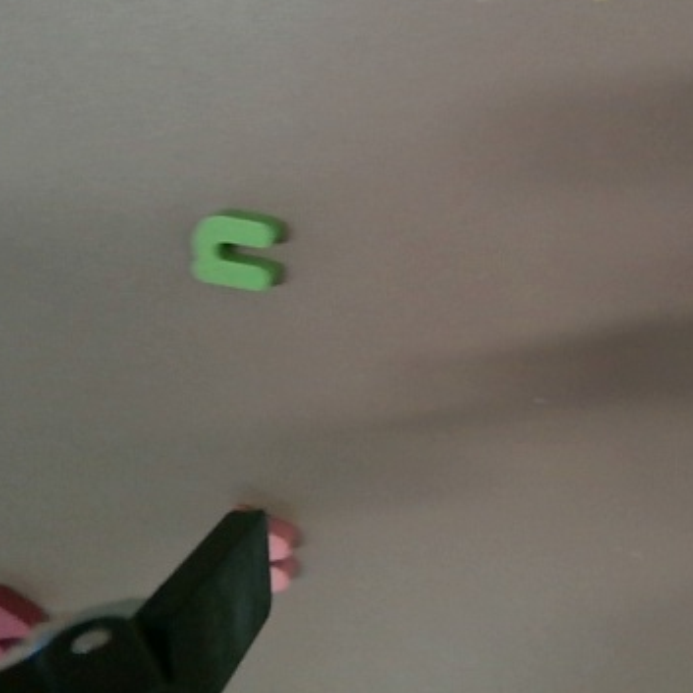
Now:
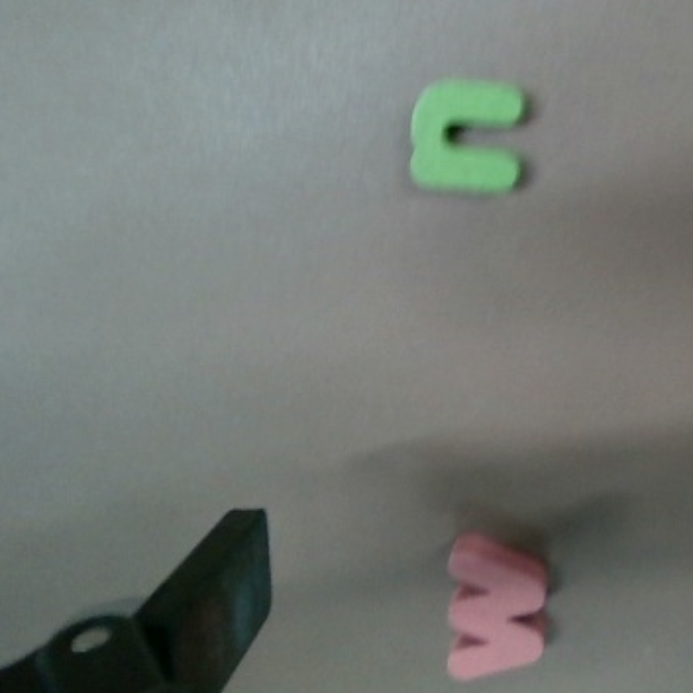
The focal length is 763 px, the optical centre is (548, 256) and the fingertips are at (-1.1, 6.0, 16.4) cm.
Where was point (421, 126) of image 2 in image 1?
[199, 245]
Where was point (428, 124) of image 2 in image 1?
[205, 244]
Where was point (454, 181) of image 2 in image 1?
[223, 283]
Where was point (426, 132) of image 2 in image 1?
[204, 249]
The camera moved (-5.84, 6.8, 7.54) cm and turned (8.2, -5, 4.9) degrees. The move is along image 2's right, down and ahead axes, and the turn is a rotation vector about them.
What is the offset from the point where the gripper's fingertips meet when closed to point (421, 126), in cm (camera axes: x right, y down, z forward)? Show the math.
In image 1: (199, 245)
Lens distortion: small
Corrected for the turn = (199, 245) rotated by (-8.2, 5, -4.9) degrees = (278, 380)
Shift in y = 380 - 126 = 254 px
Pixels from centre = 380 - 256 = 124 px
Depth = (focal length * move down - pixels from centre * move ahead) / shift = (763 * 6.8 - 124 * 7.54) / 254 = (5188.4 - 934.96) / 254 = 4253.44 / 254 = 16.7 cm
Right of the camera = (x - centre x) * depth / focal length = (421 - 548) * 16.7 / 763 = -2.8 cm
Down from the camera = (y - centre y) * depth / focal length = (126 - 256) * 16.7 / 763 = -2.8 cm
From the fingertips = (right, down, depth) - fingertips = (-2.8, -2.8, 16.7) - (-1.1, 6.0, 16.4) = (-1.7, -8.8, 0.3) cm
Between the fingers? no
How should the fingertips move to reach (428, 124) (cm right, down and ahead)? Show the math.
In image 1: (205, 244)
Lens distortion: small
Corrected for the turn = (205, 244) rotated by (-8.2, 5, -4.9) degrees = (284, 378)
Shift in y = 378 - 124 = 254 px
Pixels from centre = 378 - 256 = 122 px
Depth = (focal length * move down - pixels from centre * move ahead) / shift = (763 * 6.8 - 122 * 7.54) / 254 = (5188.4 - 919.88) / 254 = 4268.52 / 254 = 16.8 cm
Right of the camera = (x - centre x) * depth / focal length = (428 - 548) * 16.8 / 763 = -2.6 cm
Down from the camera = (y - centre y) * depth / focal length = (124 - 256) * 16.8 / 763 = -2.9 cm
From the fingertips = (right, down, depth) - fingertips = (-2.6, -2.9, 16.8) - (-1.1, 6.0, 16.4) = (-1.5, -8.9, 0.4) cm
Between the fingers? no
